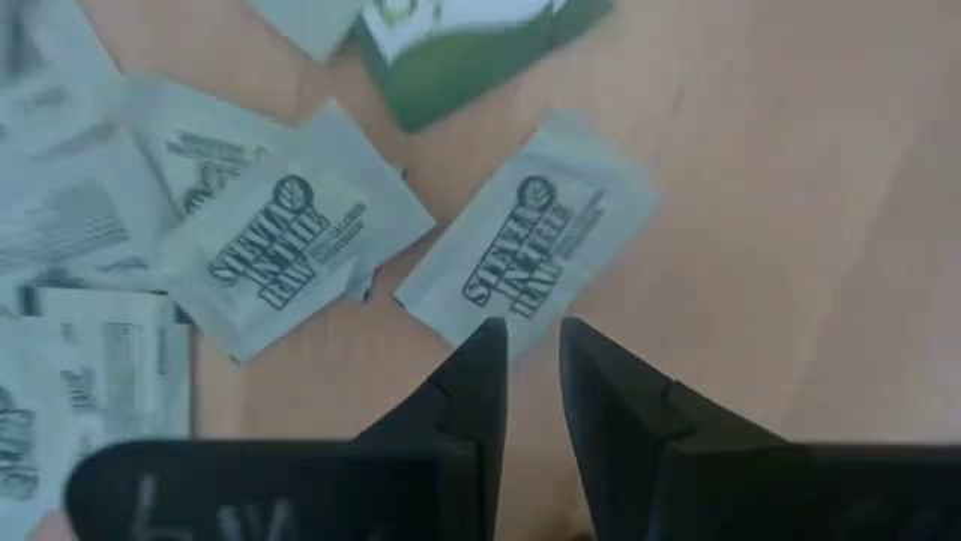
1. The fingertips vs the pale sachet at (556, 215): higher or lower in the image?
Lower
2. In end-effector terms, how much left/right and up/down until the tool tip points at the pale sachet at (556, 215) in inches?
Right: 0.3 in, up: 1.0 in
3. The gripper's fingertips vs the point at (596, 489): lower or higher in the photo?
Higher
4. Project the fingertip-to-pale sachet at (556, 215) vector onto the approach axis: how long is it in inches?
0.8 in
